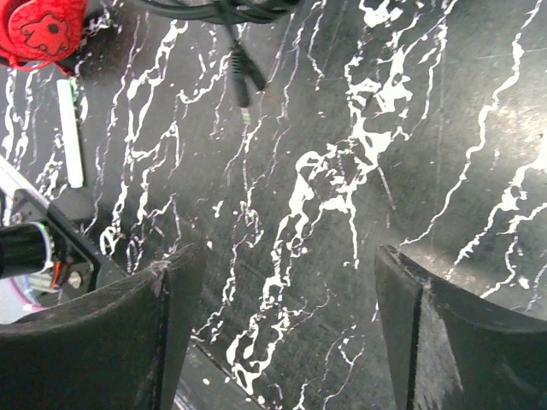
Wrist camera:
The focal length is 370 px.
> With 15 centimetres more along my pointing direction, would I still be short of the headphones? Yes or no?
yes
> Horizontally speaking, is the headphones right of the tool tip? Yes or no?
no
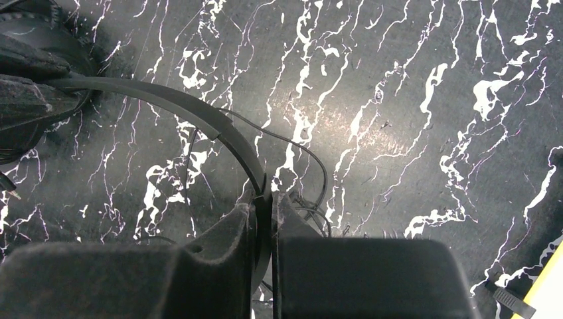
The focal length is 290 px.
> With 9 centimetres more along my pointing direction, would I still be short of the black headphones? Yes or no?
yes
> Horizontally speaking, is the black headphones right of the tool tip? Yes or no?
no
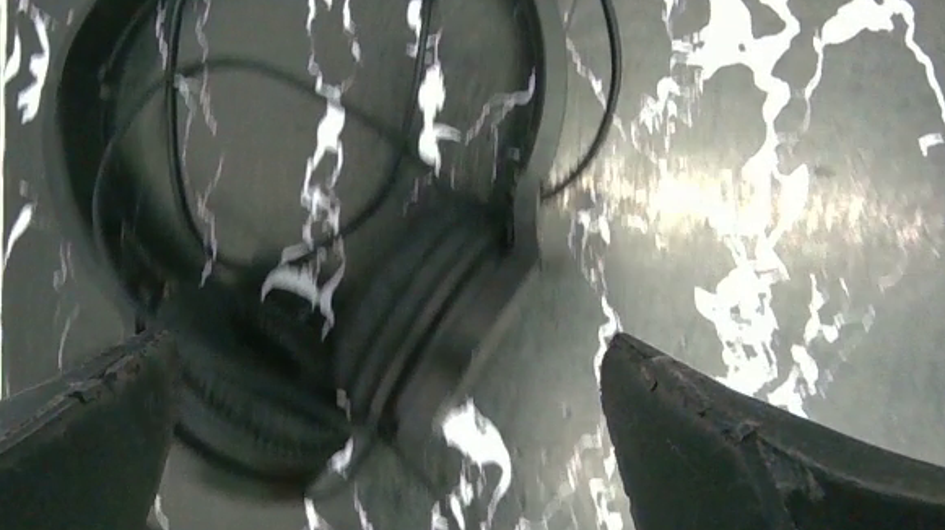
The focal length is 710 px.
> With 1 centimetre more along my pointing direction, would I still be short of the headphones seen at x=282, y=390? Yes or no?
yes
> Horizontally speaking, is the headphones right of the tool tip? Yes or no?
no
